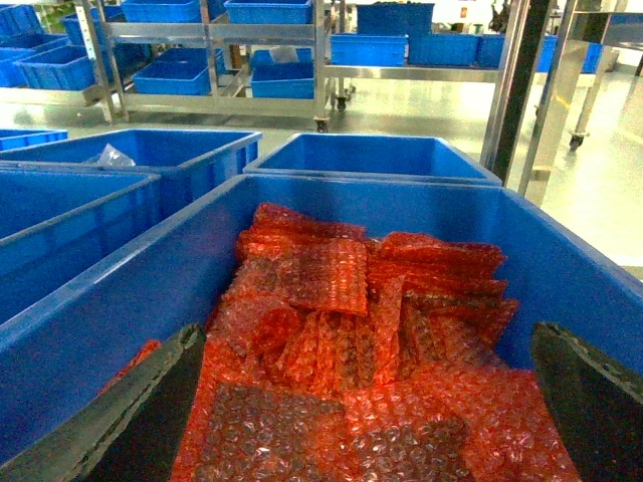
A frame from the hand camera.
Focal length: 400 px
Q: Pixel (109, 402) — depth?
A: The z-distance from the camera to pixel (109, 402) is 0.071 m.
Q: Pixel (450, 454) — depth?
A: The z-distance from the camera to pixel (450, 454) is 0.223 m.
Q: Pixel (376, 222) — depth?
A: The z-distance from the camera to pixel (376, 222) is 0.547 m.
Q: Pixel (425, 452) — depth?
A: The z-distance from the camera to pixel (425, 452) is 0.225 m.
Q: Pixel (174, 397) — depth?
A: The z-distance from the camera to pixel (174, 397) is 0.084 m.
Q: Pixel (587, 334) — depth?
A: The z-distance from the camera to pixel (587, 334) is 0.302 m.
